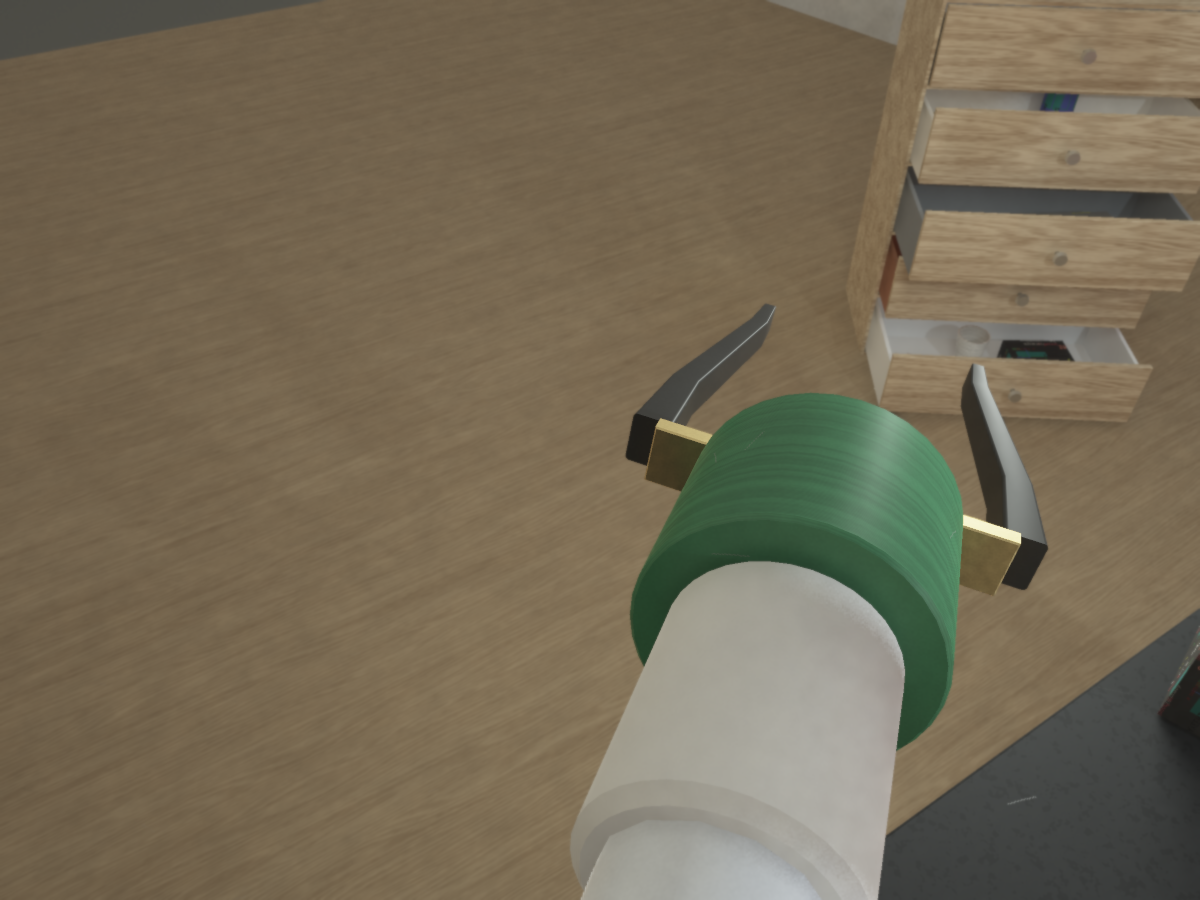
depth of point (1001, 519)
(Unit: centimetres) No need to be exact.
28 cm.

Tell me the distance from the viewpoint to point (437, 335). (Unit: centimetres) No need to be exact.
240 cm.

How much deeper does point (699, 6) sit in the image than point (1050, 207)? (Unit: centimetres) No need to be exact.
196 cm.

